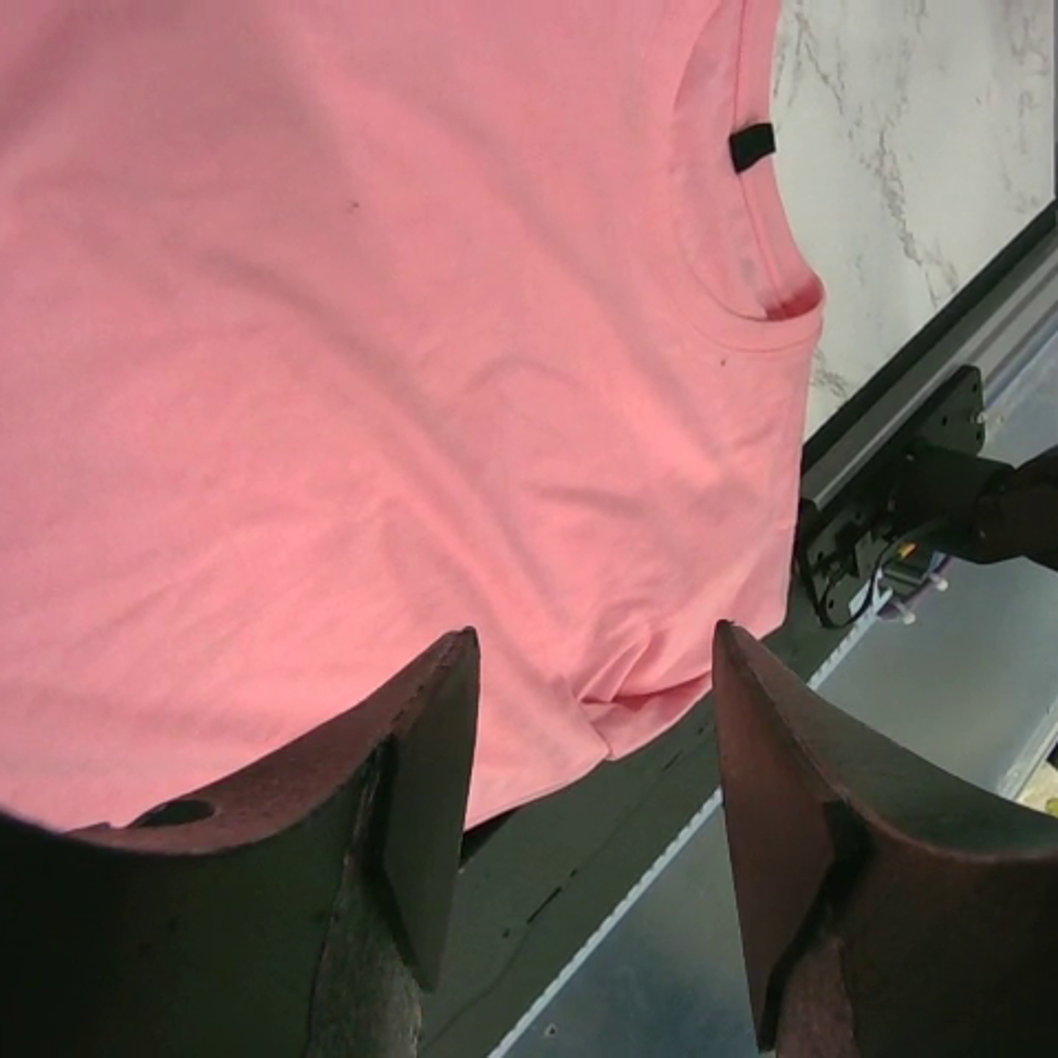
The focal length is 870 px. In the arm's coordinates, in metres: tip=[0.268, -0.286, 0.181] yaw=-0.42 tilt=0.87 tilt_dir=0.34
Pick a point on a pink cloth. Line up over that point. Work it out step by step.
Pink cloth: at (327, 336)
Going straight down, the gripper lands at: (244, 463)
Gap right in the picture ≈ 0.030 m
Gap up in the picture ≈ 0.038 m
Picture right, in the arm's axes = (cos(yaw), sin(yaw)) = (cos(-0.42), sin(-0.42)) = (0.913, -0.408)
Picture up, in the arm's axes = (-sin(yaw), cos(yaw)) = (0.408, 0.913)
Move = gap right × picture right + gap up × picture up = 0.030 × (0.913, -0.408) + 0.038 × (0.408, 0.913) = (0.043, 0.022) m
Target = tip + move = (0.268, -0.286) + (0.043, 0.022) = (0.311, -0.264) m
Distance to move = √(0.043² + 0.022²) = 0.048 m
Lined up before the move (within 0.02 m)? 0.048 ≥ 0.02, so no
